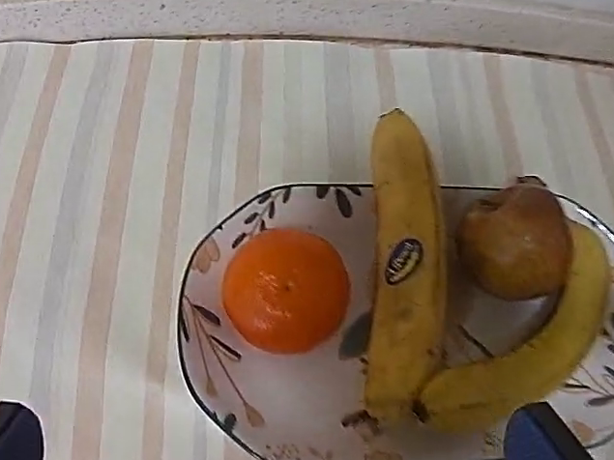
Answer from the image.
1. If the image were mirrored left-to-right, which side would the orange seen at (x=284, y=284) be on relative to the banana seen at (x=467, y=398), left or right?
right
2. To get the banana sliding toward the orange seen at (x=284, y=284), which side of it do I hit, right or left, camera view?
right
